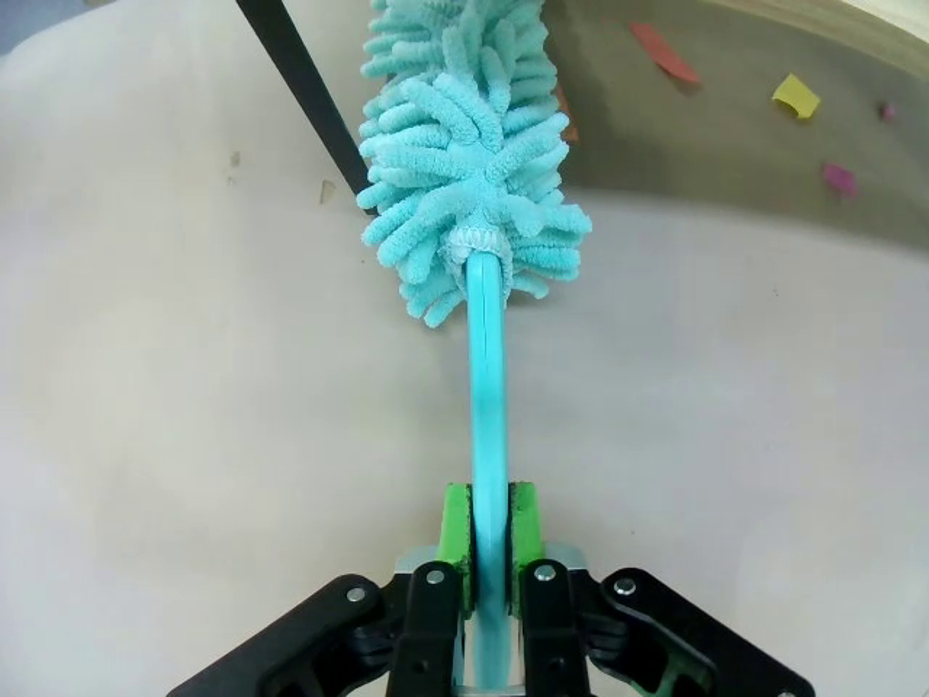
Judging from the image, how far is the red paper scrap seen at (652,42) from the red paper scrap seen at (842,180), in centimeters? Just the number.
13.8
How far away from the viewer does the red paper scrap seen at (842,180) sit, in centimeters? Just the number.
23.5
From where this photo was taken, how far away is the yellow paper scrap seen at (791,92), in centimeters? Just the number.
24.1
